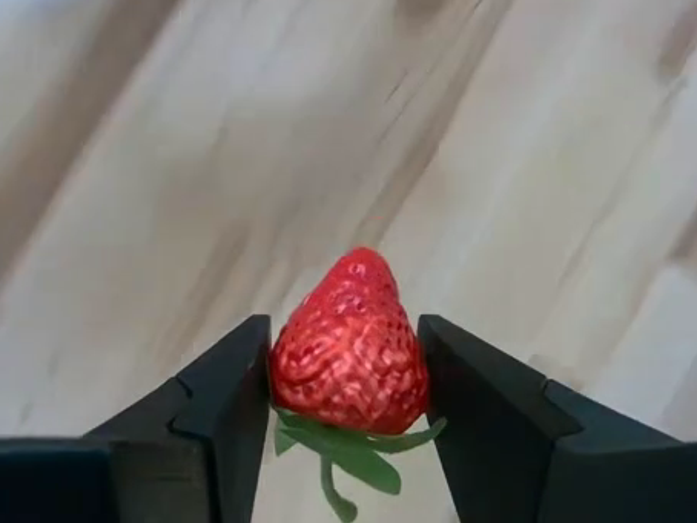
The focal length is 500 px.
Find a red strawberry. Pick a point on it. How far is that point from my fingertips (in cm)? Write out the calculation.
Where the fingertips would meet: at (353, 342), depth ~ 11.0 cm
Red strawberry: at (346, 356), depth ~ 8.7 cm
Ahead = object depth - fingertip depth = 8.7 - 11.0 = -2.3 cm
Right of the fingertips ~ -0.3 cm
Down from the fingertips ~ -0.1 cm
Straight-line distance = sqrt(ahead**2 + right**2 + down**2) = sqrt((-2.3)**2 + (-0.3)**2 + (-0.1)**2) = 2.3 cm
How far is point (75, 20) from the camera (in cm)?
14.3
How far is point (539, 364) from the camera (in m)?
0.206
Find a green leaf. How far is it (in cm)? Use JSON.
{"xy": [360, 462], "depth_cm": 9.6}
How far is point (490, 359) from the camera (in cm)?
8.4
